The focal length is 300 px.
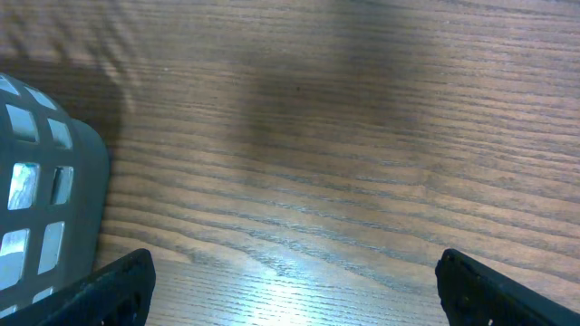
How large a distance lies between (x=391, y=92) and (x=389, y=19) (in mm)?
52

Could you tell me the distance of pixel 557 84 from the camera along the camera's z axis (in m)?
0.19

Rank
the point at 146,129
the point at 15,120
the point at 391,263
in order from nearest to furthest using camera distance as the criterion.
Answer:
the point at 15,120 < the point at 391,263 < the point at 146,129

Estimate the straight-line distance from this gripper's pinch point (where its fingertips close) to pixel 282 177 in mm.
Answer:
109

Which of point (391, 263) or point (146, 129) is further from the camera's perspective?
point (146, 129)

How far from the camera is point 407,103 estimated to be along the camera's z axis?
196 mm

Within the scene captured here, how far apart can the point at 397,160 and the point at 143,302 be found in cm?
16.2

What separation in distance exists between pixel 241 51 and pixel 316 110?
0.226 ft

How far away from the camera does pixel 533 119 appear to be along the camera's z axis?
0.19 meters

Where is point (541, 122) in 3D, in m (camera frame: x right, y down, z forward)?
(0.161, -0.026, 0.188)

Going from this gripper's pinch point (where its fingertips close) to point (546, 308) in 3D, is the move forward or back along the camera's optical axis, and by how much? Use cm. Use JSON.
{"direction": "back", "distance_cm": 3.4}

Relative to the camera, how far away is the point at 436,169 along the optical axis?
0.630 feet

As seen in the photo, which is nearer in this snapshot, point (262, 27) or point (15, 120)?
point (15, 120)

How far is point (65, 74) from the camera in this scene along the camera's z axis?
0.726ft

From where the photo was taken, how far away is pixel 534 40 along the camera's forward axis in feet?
0.63

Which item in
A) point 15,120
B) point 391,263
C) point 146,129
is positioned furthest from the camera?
point 146,129

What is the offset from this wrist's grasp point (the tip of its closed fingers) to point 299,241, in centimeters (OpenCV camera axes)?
(0.6, 1.9, 10.2)

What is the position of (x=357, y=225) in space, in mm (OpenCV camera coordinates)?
(43, 41, 195)

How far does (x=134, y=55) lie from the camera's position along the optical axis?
0.712ft

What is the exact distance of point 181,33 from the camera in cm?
21.5

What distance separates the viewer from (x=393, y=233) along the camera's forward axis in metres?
0.19

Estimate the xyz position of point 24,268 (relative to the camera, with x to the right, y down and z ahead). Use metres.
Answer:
(-0.135, 0.053, 0.147)

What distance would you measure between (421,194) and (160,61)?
206 mm

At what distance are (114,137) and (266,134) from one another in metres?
0.11

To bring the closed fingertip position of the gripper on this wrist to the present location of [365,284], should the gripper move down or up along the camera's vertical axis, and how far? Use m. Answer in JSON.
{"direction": "down", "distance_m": 0.046}

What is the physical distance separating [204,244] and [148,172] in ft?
0.22
